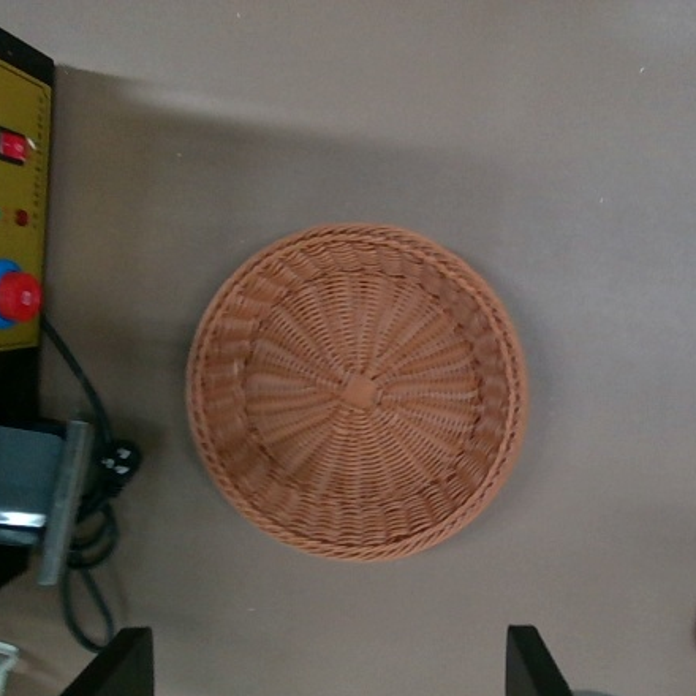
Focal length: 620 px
Is the breadth of the basket at (356, 380) smaller than 380 mm? Answer: yes
How much distance separates the camera from the basket at (356, 380) (millimetres)? Number only. Answer: 553
